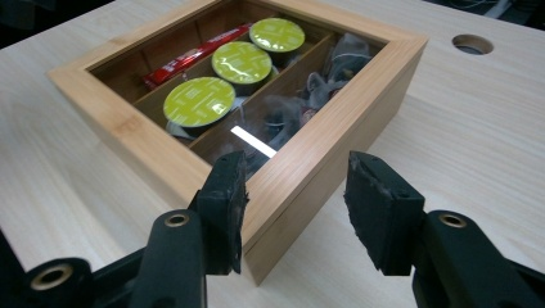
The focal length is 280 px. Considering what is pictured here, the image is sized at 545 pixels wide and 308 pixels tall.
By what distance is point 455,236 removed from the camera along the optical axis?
61mm

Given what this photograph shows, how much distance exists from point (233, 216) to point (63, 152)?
30.3 cm

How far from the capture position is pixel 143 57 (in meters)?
0.277

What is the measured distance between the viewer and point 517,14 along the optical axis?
1.584 metres

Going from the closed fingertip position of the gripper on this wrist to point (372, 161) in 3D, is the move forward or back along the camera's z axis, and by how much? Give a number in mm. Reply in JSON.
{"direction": "back", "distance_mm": 21}

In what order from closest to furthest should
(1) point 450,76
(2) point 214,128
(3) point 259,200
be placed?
1. (3) point 259,200
2. (2) point 214,128
3. (1) point 450,76

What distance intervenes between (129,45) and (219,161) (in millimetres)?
218

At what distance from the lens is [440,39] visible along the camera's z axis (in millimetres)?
384

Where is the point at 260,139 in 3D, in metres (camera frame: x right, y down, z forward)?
(-0.010, -0.012, 0.236)

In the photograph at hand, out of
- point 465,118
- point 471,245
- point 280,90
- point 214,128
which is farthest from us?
point 465,118

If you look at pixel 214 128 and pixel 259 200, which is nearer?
pixel 259 200

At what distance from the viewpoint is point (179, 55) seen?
308 millimetres

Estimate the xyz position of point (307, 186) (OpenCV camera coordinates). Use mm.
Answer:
(22, 21, 175)

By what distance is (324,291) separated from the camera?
0.199 meters

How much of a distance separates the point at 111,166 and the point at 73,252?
0.281ft

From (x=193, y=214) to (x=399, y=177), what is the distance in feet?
0.190

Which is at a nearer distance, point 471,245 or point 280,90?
point 471,245

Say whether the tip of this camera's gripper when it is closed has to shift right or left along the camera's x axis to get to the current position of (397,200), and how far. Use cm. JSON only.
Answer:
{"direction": "right", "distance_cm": 2.3}

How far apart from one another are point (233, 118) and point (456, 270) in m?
0.179

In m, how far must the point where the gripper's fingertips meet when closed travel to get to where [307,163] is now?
0.051

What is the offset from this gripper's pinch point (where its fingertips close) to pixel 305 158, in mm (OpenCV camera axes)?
(11, -4, 53)

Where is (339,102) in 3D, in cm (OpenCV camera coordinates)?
(4.7, -3.6, 19.3)

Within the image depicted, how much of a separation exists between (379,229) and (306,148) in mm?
96

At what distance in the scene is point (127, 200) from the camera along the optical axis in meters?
0.254

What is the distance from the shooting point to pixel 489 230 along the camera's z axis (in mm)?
220

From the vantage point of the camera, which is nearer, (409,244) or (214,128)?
(409,244)

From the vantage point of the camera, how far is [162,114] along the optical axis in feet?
0.799
